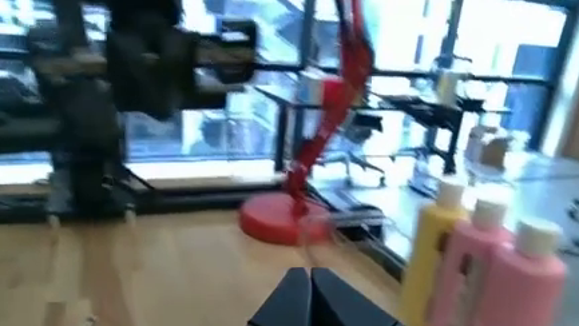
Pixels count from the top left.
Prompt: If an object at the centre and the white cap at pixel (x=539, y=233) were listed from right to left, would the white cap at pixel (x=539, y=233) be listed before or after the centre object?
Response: Before

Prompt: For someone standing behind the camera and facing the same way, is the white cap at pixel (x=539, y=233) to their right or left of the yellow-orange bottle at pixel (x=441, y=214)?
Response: Right

